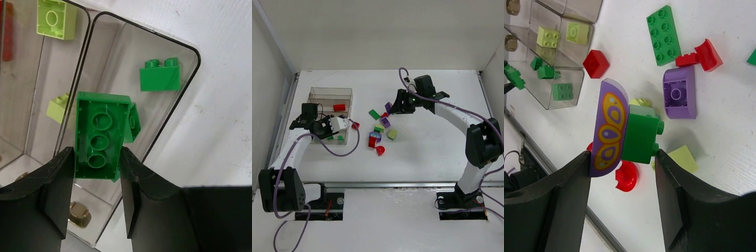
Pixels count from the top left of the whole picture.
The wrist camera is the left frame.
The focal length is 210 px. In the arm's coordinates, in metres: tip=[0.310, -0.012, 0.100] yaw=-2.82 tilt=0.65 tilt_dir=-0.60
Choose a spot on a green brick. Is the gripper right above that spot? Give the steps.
Green brick: at (100, 134)
Where the gripper would land: (96, 151)
Offset right in the image ~ 0.011 m
Offset up in the image ~ 0.021 m
Image right, in the arm's axes = (cos(yaw), sin(yaw)) = (cos(-2.82), sin(-2.82)) = (-0.949, -0.316)
Image up, in the arm's axes = (-sin(yaw), cos(yaw)) = (0.316, -0.949)
Move = offset right * image right + offset up * image up = 0.011 * (-0.949, -0.316) + 0.021 * (0.316, -0.949) = (-0.004, -0.023) m
New position = tip + move = (0.310, -0.012) + (-0.004, -0.023) = (0.306, -0.035) m
Distance to move = sqrt((-0.004)**2 + (-0.023)**2) = 0.023 m
Lined up (within 0.02 m)? 0.023 >= 0.02, so no
